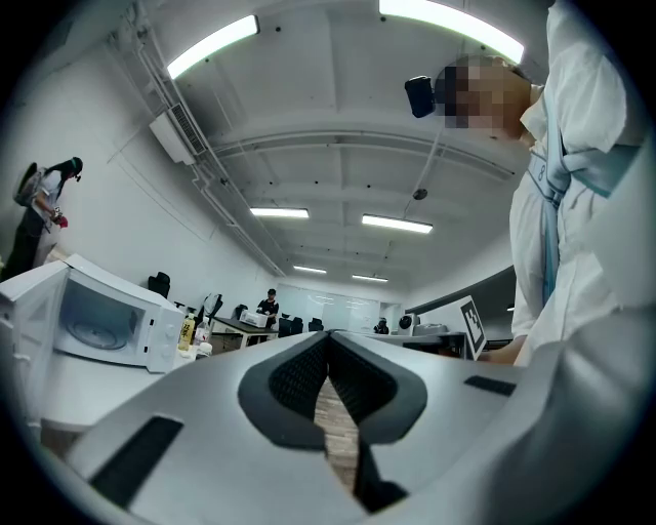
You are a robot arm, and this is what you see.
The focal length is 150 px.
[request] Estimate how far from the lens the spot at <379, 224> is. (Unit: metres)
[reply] roughly 2.41 meters
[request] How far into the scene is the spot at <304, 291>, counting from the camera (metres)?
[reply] roughly 5.81 meters
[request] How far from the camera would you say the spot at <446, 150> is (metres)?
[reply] roughly 1.62 meters
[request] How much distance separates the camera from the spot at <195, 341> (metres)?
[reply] roughly 0.59 meters
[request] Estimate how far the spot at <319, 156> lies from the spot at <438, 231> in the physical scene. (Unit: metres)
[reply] roughly 3.21 meters
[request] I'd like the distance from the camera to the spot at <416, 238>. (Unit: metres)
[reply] roughly 3.79 meters
